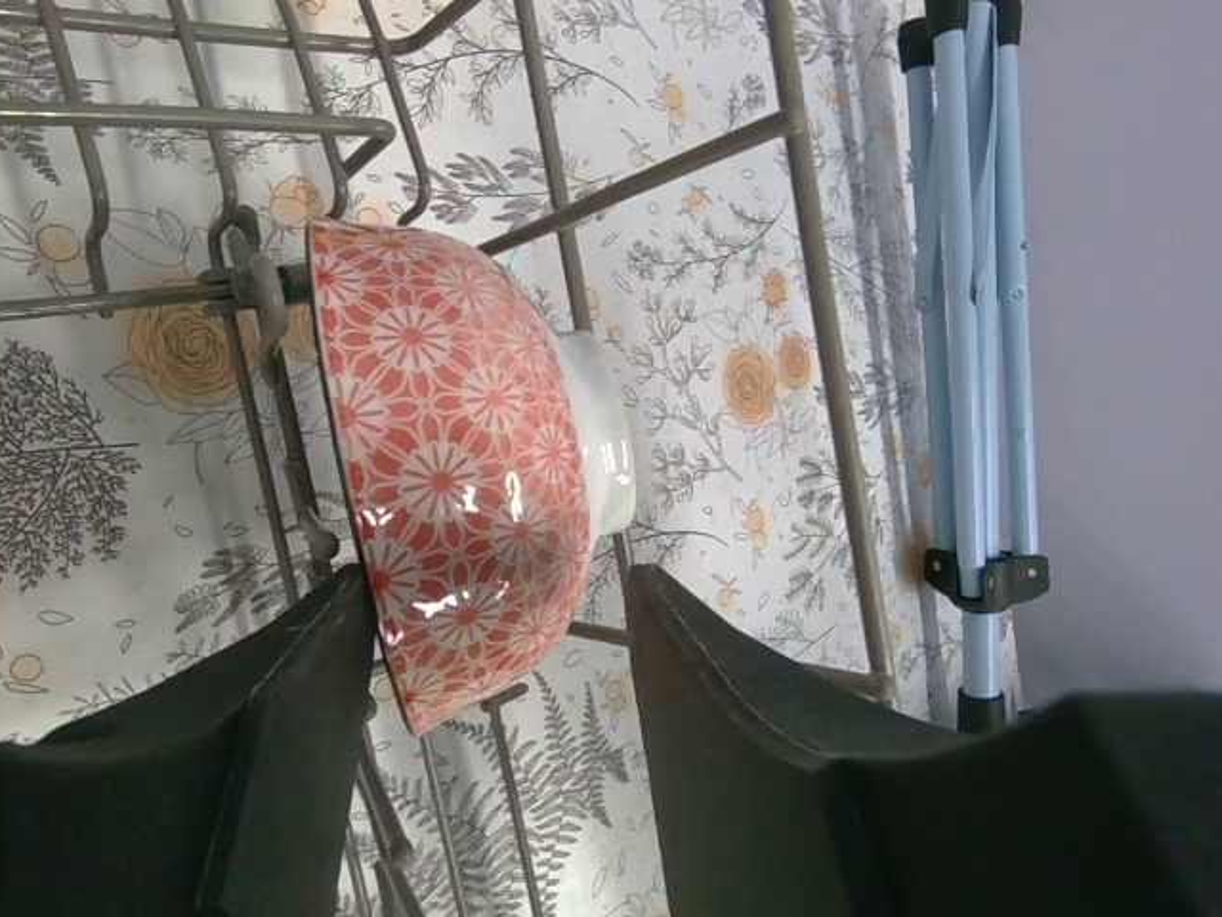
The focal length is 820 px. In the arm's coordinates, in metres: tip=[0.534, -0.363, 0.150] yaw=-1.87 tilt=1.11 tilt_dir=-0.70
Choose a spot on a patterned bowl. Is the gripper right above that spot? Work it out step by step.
Patterned bowl: at (482, 444)
Going straight down, the gripper lands at: (505, 570)
Gap right in the picture: about -0.013 m
Gap up in the picture: about 0.021 m
Picture right, in the arm's axes = (cos(yaw), sin(yaw)) = (cos(-1.87), sin(-1.87)) = (-0.295, -0.956)
Picture up, in the arm's axes = (-sin(yaw), cos(yaw)) = (0.956, -0.295)
Move = gap right * picture right + gap up * picture up = -0.013 * (-0.295, -0.956) + 0.021 * (0.956, -0.295) = (0.024, 0.006) m
New position = tip + move = (0.534, -0.363) + (0.024, 0.006) = (0.558, -0.357) m
Distance to move = sqrt(0.024^2 + 0.006^2) = 0.025 m
Lined up (within 0.02 m)? 0.025 >= 0.02, so no
